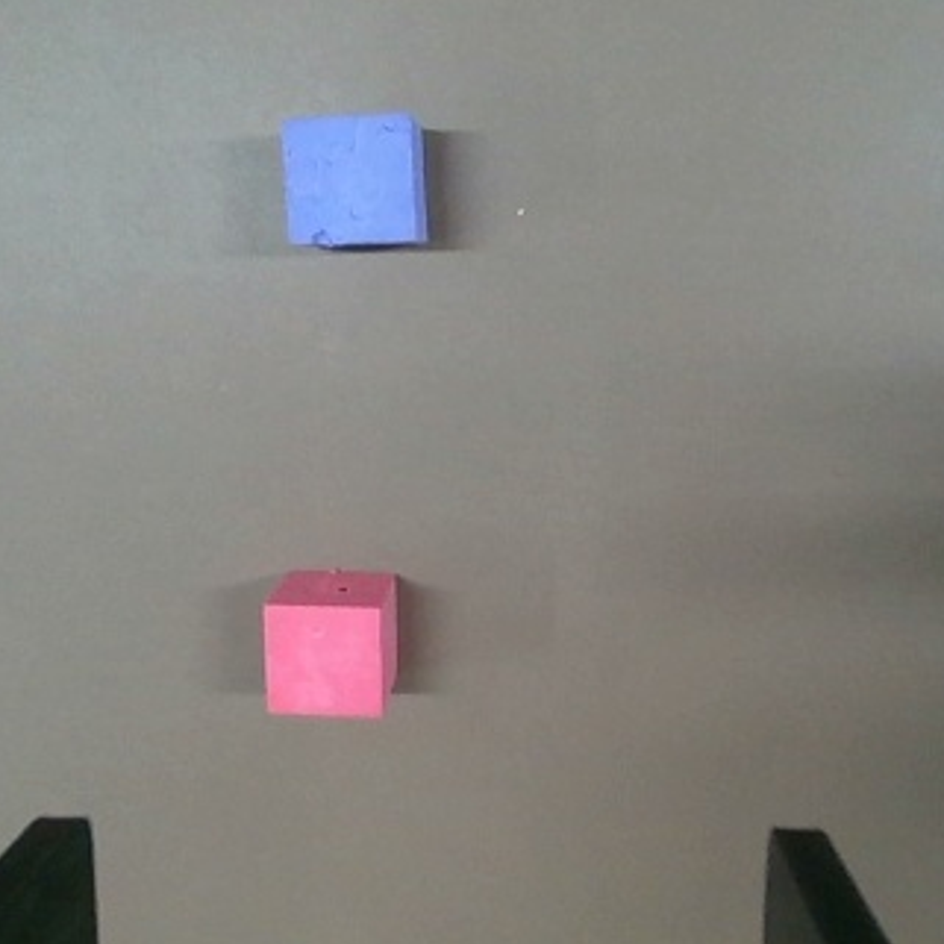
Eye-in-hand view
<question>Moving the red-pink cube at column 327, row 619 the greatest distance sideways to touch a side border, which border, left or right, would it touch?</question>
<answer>right</answer>
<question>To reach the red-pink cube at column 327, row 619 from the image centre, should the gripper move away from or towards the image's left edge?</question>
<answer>towards</answer>
